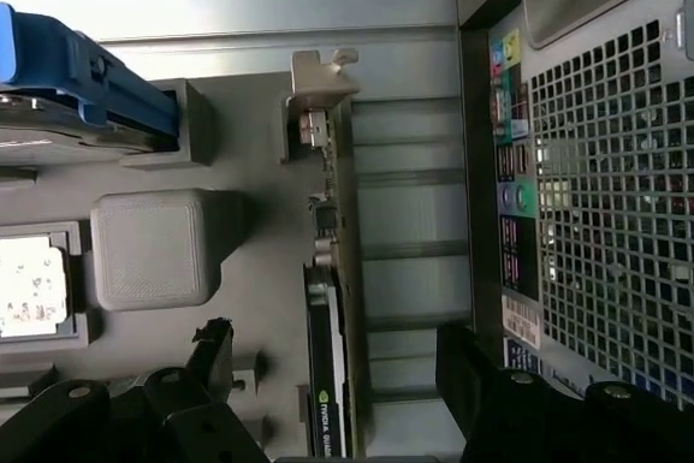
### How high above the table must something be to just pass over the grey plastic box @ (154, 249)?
14.8 cm

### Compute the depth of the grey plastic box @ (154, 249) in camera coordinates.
11.4 cm

